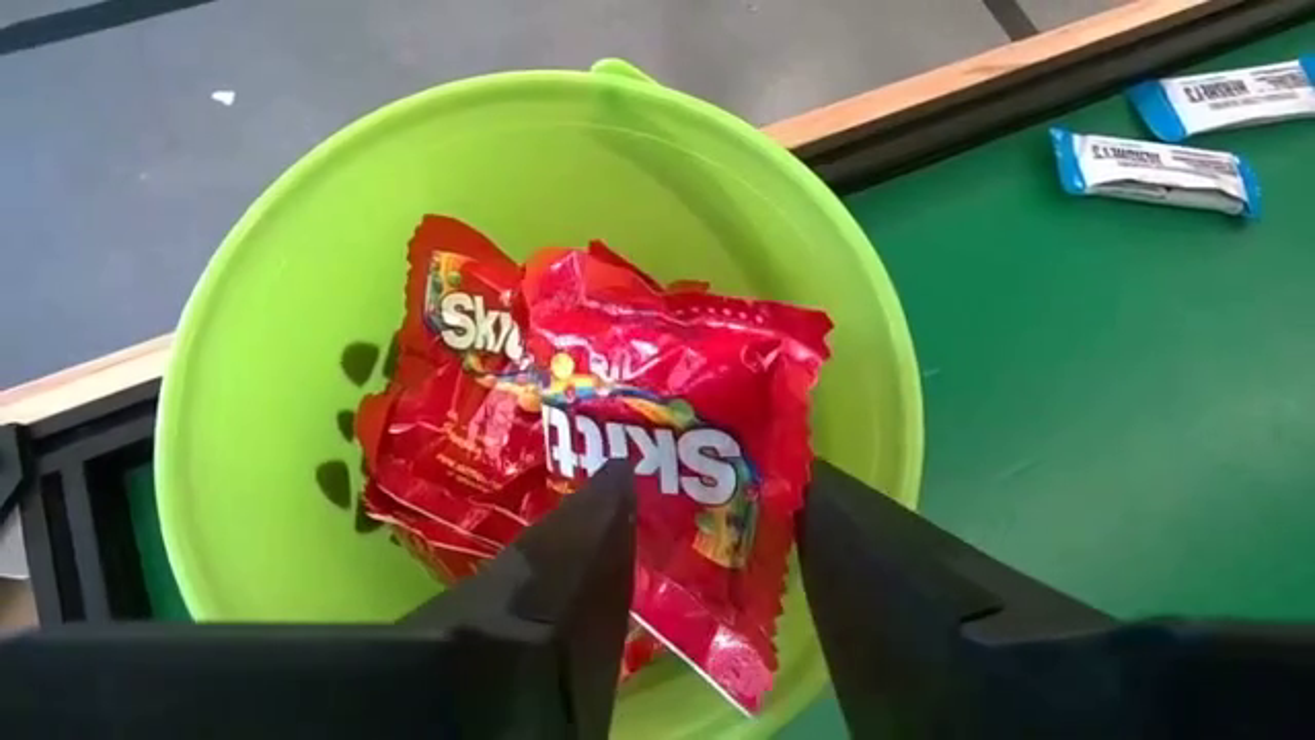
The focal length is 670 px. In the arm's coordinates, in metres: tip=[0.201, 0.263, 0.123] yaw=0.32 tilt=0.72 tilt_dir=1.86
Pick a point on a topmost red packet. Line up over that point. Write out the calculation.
Topmost red packet: at (679, 391)
Going straight down, the gripper lands at: (723, 492)
Error right in the picture ≈ -0.008 m
Error up in the picture ≈ 0.015 m
Picture right, in the arm's axes = (cos(yaw), sin(yaw)) = (cos(0.32), sin(0.32)) = (0.949, 0.315)
Picture up, in the arm's axes = (-sin(yaw), cos(yaw)) = (-0.315, 0.949)
Move = error right × picture right + error up × picture up = -0.008 × (0.949, 0.315) + 0.015 × (-0.315, 0.949) = (-0.012, 0.012) m
Target = tip + move = (0.201, 0.263) + (-0.012, 0.012) = (0.189, 0.275) m
Distance to move = √((-0.012)² + 0.012²) = 0.017 m
Lined up before the move (within 0.02 m)? 0.017 < 0.02, so yes
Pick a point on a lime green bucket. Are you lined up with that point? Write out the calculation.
Lime green bucket: at (245, 309)
Going straight down, the gripper lands at: (723, 492)
Error right in the picture ≈ -0.098 m
Error up in the picture ≈ 0.042 m
Picture right, in the arm's axes = (cos(yaw), sin(yaw)) = (cos(0.32), sin(0.32)) = (0.949, 0.315)
Picture up, in the arm's axes = (-sin(yaw), cos(yaw)) = (-0.315, 0.949)
Move = error right × picture right + error up × picture up = -0.098 × (0.949, 0.315) + 0.042 × (-0.315, 0.949) = (-0.106, 0.009) m
Target = tip + move = (0.201, 0.263) + (-0.106, 0.009) = (0.095, 0.272) m
Distance to move = √((-0.106)² + 0.009²) = 0.106 m
Lined up (within 0.02 m)? 0.106 ≥ 0.02, so no
